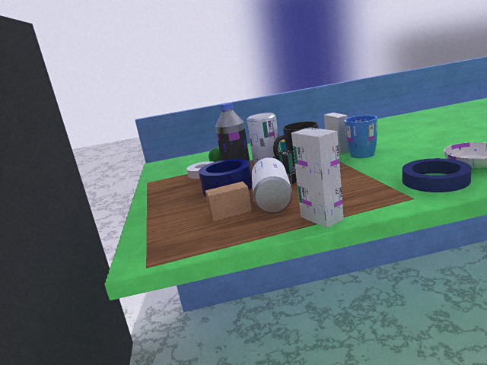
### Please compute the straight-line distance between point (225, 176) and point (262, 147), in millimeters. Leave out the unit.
149

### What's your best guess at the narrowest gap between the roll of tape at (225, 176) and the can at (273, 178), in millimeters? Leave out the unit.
17

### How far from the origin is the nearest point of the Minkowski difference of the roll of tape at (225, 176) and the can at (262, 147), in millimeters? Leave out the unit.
54

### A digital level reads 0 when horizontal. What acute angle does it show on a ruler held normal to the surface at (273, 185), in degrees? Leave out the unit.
0

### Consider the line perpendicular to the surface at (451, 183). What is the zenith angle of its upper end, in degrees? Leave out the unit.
90

